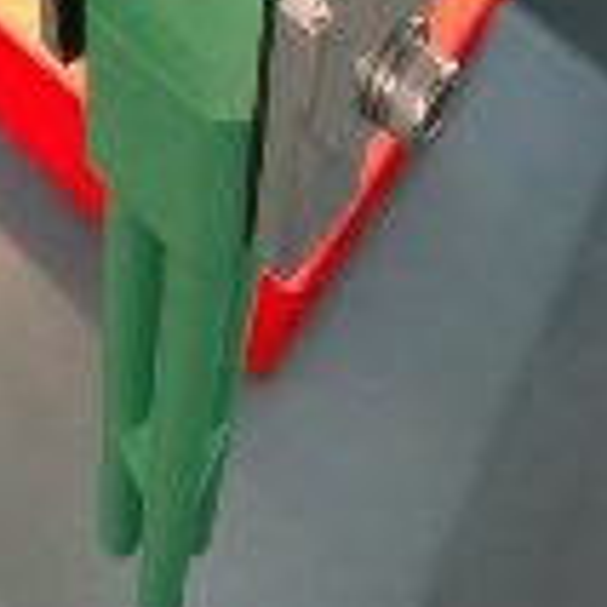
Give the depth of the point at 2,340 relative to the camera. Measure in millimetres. 350 mm
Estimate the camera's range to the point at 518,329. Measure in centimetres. 43.1 cm
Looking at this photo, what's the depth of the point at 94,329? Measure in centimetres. 36.5 cm
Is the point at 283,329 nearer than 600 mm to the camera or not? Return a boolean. true
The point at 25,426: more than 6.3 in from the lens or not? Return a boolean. true
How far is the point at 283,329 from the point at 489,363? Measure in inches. 4.2 in
